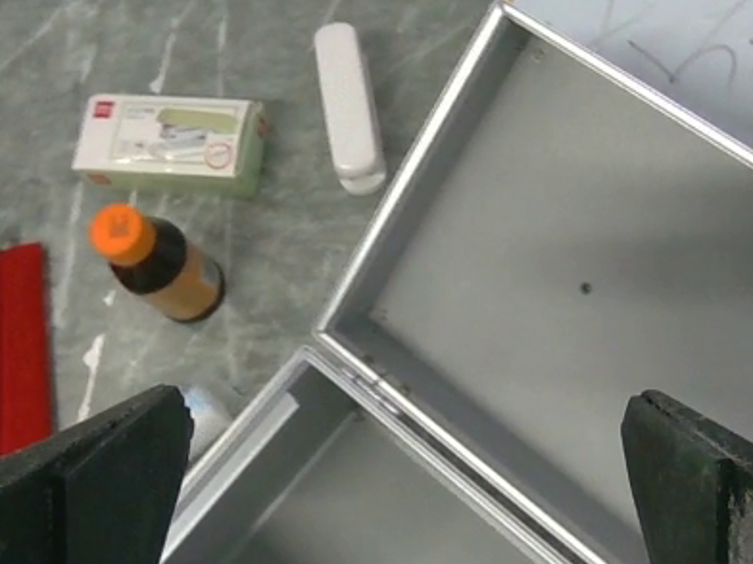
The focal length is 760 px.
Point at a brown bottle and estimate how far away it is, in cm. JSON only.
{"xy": [156, 261], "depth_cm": 40.0}
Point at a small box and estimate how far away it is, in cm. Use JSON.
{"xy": [143, 141], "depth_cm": 47.0}
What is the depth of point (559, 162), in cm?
30.9
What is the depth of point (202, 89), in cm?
52.0
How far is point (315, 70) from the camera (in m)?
0.51
